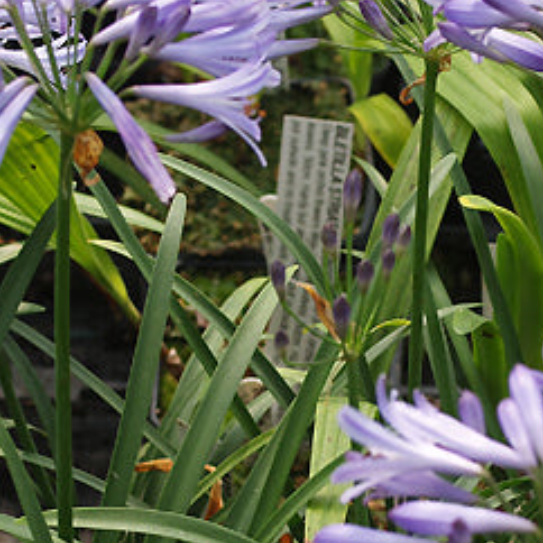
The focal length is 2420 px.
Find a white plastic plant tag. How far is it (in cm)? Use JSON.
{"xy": [308, 214], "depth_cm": 112.2}
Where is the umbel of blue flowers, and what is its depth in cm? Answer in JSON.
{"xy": [541, 499], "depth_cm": 64.2}
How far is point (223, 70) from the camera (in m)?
0.754
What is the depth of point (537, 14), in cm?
75.8
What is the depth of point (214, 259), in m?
1.373
